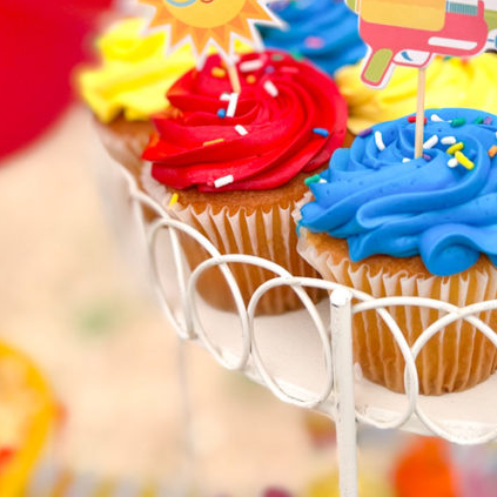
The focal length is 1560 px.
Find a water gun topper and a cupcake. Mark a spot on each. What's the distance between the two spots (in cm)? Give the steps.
Water gun topper: pixel (471, 26), depth ≈ 41.6 cm
Cupcake: pixel (432, 236), depth ≈ 41.5 cm
Gap in the image plane ≈ 5.7 cm
Depth gap = 41.6 - 41.5 = 0.1 cm
Straight-line distance = √(gap in the image plane² + depth gap²) = √(5.7² + 0.1²) = 5.7 cm
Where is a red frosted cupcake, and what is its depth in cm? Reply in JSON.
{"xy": [246, 162], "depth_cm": 45.3}
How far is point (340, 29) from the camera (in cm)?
51.8
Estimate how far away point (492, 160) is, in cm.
43.5
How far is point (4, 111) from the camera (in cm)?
59.6
